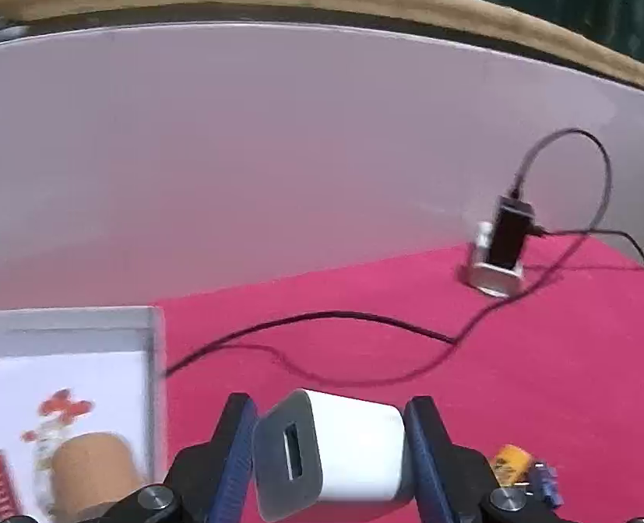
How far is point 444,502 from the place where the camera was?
72 mm

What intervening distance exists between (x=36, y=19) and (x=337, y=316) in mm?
373

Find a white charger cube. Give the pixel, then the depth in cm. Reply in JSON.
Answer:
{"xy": [330, 465], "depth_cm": 8.9}

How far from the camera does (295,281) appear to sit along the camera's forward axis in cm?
48.5

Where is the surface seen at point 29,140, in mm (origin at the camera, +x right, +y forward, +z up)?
(-229, 320, 99)

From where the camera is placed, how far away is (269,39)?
0.376 meters

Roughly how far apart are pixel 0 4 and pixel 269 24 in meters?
0.230

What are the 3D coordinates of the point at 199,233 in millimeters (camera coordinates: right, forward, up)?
(-111, 428, 26)

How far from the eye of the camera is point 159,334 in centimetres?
32.4

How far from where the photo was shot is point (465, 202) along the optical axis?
565 mm

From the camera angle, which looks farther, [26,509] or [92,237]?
[92,237]

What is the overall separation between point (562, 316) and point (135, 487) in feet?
1.428

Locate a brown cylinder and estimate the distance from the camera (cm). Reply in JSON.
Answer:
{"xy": [96, 470], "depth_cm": 20.5}

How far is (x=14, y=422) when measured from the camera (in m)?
0.274

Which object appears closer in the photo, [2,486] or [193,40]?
[2,486]

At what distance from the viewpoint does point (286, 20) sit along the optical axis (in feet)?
1.352

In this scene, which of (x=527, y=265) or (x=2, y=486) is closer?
(x=2, y=486)

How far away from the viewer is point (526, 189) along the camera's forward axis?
0.607 m

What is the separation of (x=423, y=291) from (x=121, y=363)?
0.983 feet
